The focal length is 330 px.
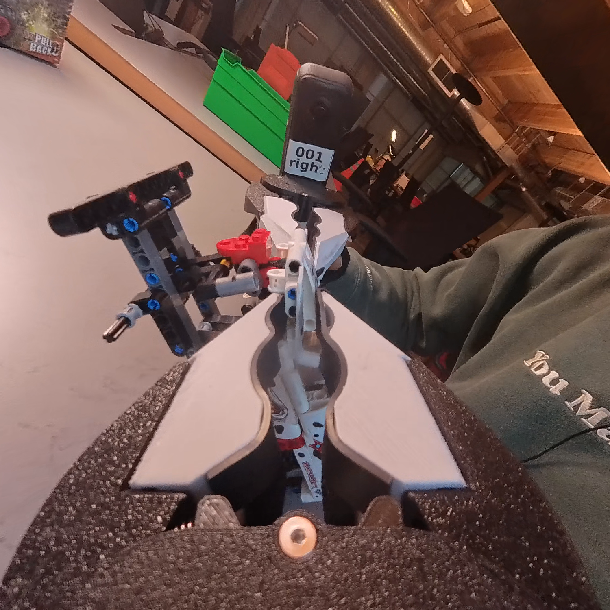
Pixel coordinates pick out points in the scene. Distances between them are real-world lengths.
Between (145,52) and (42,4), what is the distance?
0.331 metres

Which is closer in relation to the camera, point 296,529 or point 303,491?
point 296,529

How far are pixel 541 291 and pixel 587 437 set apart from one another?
16.1cm

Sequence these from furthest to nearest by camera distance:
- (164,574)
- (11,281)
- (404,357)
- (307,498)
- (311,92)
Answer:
(311,92), (11,281), (307,498), (404,357), (164,574)

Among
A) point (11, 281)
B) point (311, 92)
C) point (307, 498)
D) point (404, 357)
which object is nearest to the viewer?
point (404, 357)

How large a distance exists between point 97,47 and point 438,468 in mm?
748

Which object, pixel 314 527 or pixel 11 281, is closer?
pixel 314 527

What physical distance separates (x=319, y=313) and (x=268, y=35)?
6.199 meters

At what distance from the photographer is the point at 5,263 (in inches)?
8.31

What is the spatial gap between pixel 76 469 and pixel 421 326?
1.364 ft

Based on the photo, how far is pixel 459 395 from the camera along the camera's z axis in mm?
302

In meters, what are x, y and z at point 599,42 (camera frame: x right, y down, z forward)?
(2.704, -2.370, 3.205)

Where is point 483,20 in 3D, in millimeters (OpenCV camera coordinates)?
(2457, -3844, 4837)

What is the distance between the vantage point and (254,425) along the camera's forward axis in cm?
7.3

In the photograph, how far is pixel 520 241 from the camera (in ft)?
1.238

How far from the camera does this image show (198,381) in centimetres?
8.7

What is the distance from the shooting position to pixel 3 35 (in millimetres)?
401

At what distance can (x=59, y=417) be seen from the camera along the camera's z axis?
16.7 cm

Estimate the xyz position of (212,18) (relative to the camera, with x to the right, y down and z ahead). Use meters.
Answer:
(-0.724, -2.221, 2.790)

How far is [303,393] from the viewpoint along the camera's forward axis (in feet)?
0.478

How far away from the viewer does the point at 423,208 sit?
4.904ft

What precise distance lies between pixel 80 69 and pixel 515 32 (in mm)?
4536

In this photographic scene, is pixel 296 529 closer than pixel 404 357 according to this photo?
Yes
